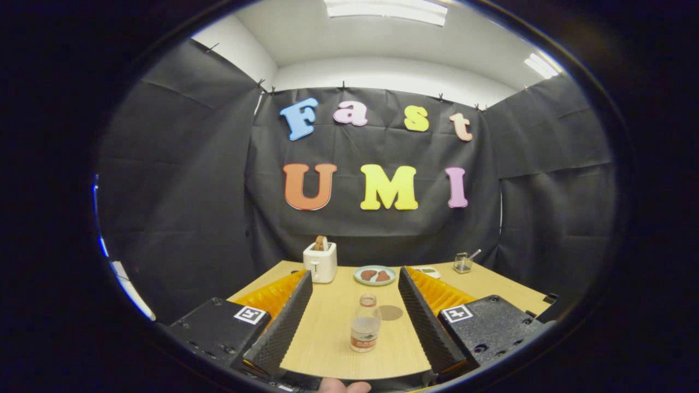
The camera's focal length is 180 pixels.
The distance between the camera and the coaster at x=390, y=313 comes out to 0.453 m.
When the tabletop at x=327, y=333 and the white toaster at x=320, y=262 are compared by distance to the camera, the closer is the tabletop.
Of the two, the pale plate at x=375, y=275 and the bottle at x=365, y=323, the farther is the pale plate.
The camera sees the cup at x=463, y=263 at a depth of 0.734 m.
